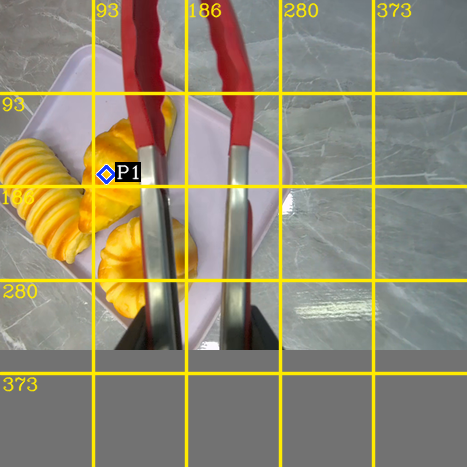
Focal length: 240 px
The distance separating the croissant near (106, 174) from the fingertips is 15.8 cm.
